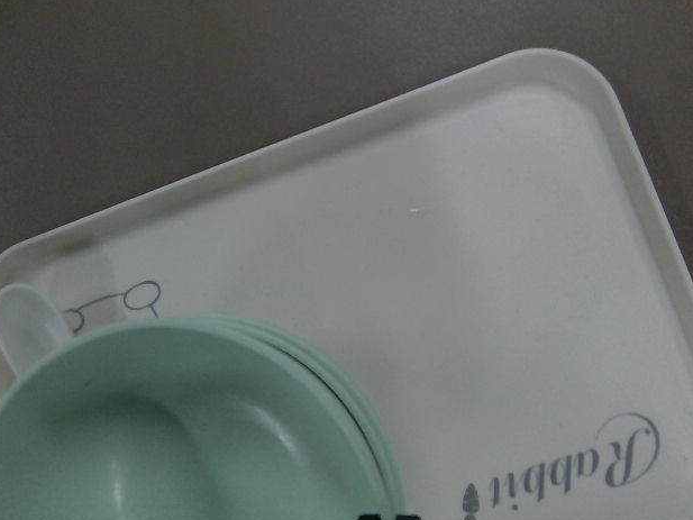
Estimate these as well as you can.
From this vantage point, how far off is the point at 163,102? -> ~25.4 cm
So how far away from us is the point at 343,188 in this picture? -> ~23.8 cm
Can you tell how far the point at 468,97 is from the camera? -> ~23.2 cm
Report the point-to-point distance between the point at 528,377 and the point at 163,102. -> ~21.3 cm
Quick one: depth of the point at 528,377? -> ~22.2 cm
How far is the point at 400,84 from the point at 468,97? -> ~3.2 cm
